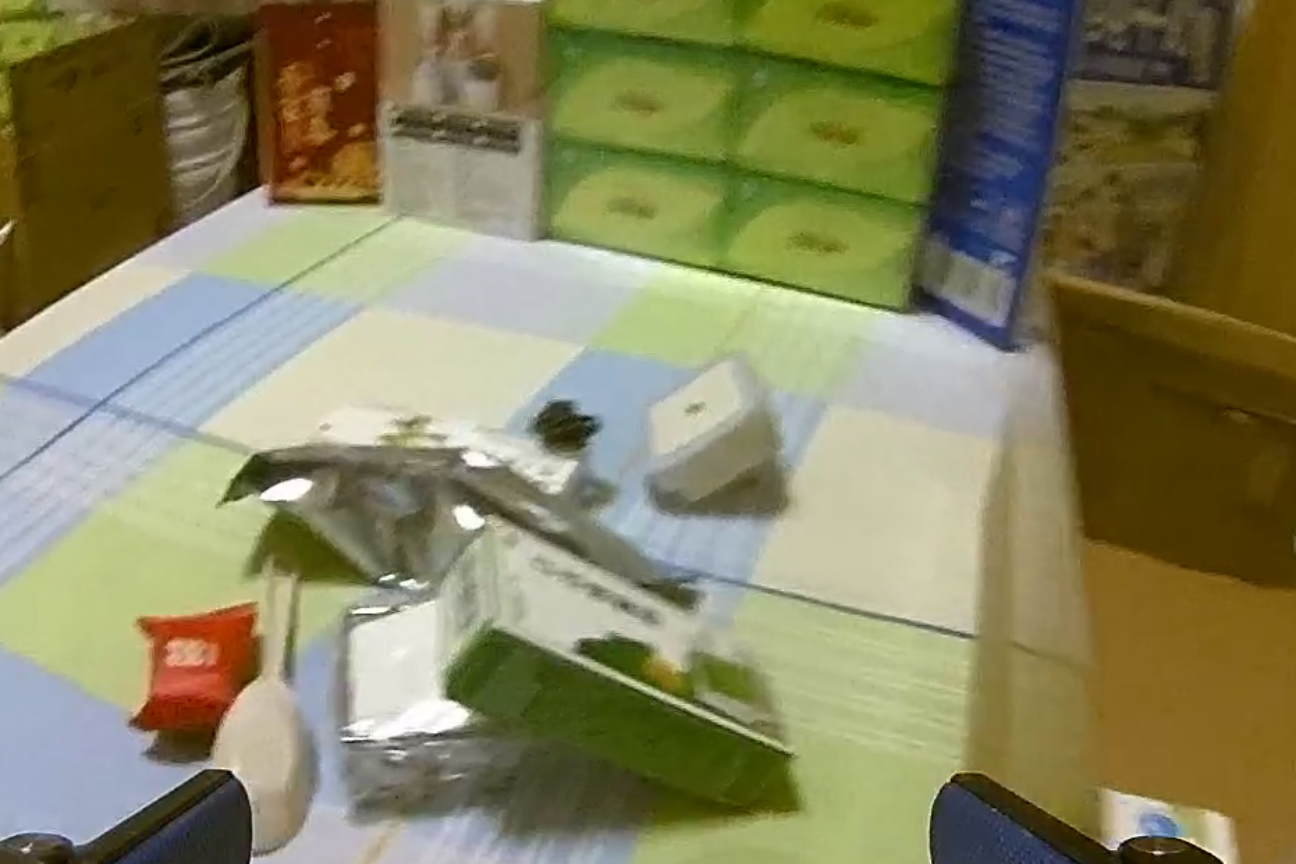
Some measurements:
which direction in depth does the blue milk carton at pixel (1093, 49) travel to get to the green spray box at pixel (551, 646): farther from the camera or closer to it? closer
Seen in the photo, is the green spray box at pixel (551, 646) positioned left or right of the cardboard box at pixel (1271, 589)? left
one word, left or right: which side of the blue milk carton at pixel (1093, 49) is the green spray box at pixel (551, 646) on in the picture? left
